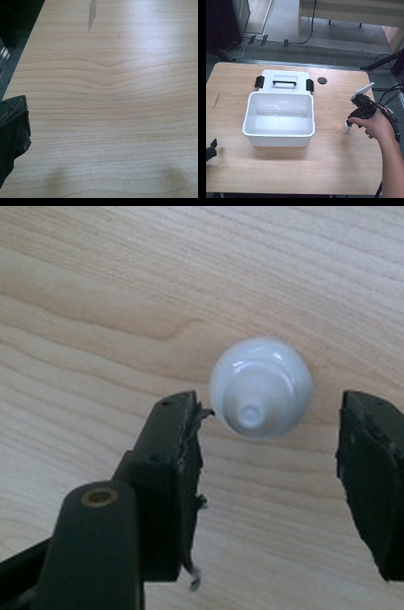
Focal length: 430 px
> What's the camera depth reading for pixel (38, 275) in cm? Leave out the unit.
18.3
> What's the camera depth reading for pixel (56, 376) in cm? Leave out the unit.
18.9
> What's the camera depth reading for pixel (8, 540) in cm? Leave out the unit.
20.9
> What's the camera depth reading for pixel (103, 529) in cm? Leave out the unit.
6.4
